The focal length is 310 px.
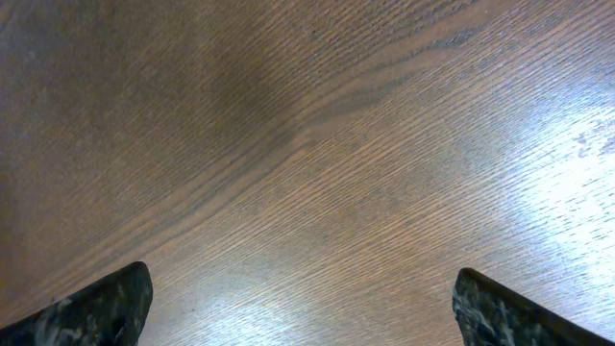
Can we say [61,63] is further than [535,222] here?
Yes

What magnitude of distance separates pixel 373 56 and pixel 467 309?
0.127 m

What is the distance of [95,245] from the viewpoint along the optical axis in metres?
0.246

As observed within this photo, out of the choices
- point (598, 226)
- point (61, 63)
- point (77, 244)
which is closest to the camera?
point (598, 226)

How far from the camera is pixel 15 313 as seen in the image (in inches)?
11.53

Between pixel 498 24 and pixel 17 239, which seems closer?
pixel 498 24

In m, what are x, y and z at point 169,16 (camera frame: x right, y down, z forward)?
(-0.078, -0.089, 0.178)

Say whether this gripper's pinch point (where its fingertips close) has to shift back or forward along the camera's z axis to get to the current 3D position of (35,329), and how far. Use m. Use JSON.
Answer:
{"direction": "back", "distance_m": 0.036}

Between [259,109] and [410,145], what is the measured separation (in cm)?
9.0

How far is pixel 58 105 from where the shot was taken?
0.211 metres

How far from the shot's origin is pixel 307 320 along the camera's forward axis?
0.231 metres

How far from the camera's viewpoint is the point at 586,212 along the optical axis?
17.1 centimetres

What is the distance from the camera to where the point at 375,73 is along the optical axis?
0.550ft

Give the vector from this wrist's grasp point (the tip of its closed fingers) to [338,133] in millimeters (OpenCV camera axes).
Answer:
(20, -57, 87)

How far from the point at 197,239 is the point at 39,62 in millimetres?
156

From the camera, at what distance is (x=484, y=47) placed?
154 mm

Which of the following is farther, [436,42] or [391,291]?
[391,291]

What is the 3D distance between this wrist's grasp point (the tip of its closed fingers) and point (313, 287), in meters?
0.134

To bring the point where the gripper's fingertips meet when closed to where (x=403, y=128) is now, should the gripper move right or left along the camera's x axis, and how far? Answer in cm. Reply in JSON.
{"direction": "right", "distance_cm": 5.5}

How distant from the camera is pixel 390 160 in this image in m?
0.181

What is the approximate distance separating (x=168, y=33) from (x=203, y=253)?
0.488 feet

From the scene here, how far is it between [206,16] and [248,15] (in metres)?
0.025

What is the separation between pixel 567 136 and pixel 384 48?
10.5 centimetres

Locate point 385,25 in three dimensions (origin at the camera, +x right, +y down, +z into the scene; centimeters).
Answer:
(4.2, -7.5, 15.9)

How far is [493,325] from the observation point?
3.06 inches

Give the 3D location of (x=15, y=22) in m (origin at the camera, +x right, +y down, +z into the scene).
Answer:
(-0.183, -0.095, 0.197)

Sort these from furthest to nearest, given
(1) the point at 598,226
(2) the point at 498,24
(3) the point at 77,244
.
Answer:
1. (3) the point at 77,244
2. (1) the point at 598,226
3. (2) the point at 498,24
